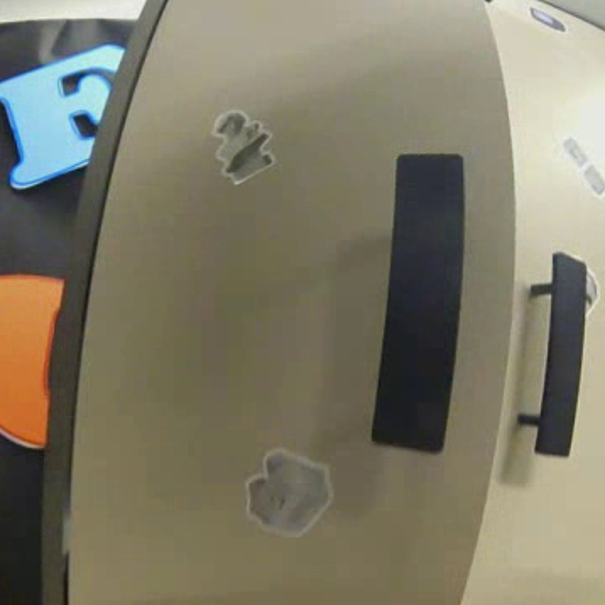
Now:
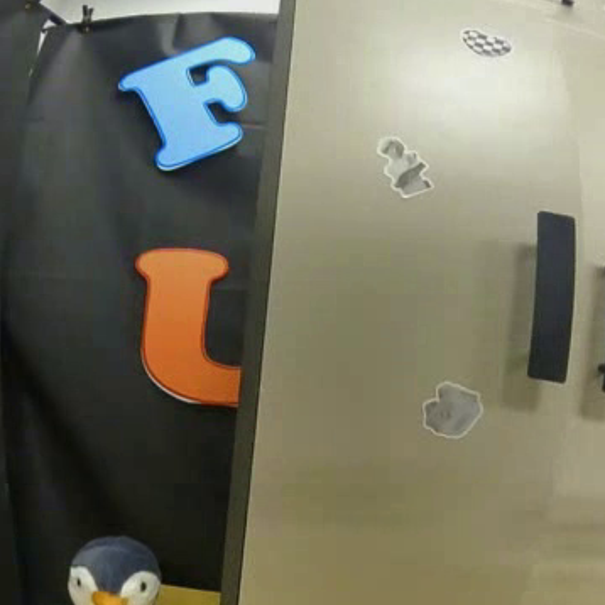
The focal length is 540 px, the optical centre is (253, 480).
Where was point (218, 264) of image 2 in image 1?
[60, 290]
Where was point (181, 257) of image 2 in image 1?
[25, 285]
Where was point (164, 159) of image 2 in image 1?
[19, 176]
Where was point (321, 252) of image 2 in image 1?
[146, 264]
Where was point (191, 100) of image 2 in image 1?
[58, 112]
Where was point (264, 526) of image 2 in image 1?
[83, 603]
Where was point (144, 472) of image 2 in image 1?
out of view
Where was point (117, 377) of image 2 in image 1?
out of view
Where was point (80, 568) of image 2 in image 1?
out of view
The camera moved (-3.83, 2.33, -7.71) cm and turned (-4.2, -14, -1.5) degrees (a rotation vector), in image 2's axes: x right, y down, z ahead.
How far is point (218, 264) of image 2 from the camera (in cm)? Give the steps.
Same point in image 1: (60, 290)
Lens distortion: too large to triangulate
Depth ≈ 89.6 cm
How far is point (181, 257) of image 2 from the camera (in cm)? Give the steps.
Same point in image 1: (25, 285)
Lens distortion: too large to triangulate
Depth ≈ 89.3 cm
